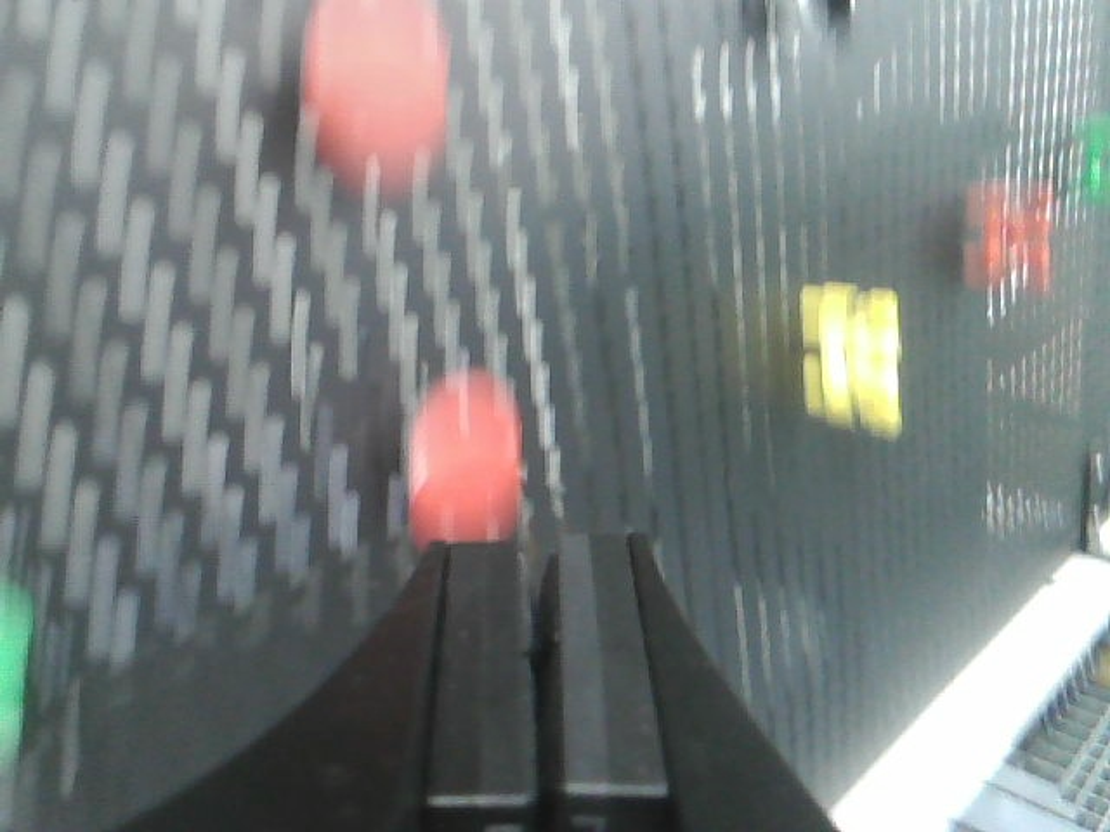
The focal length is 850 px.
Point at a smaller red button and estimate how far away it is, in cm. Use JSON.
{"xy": [465, 455], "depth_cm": 24.3}
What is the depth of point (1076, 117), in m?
0.55
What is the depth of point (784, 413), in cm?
38.9
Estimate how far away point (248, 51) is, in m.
0.22
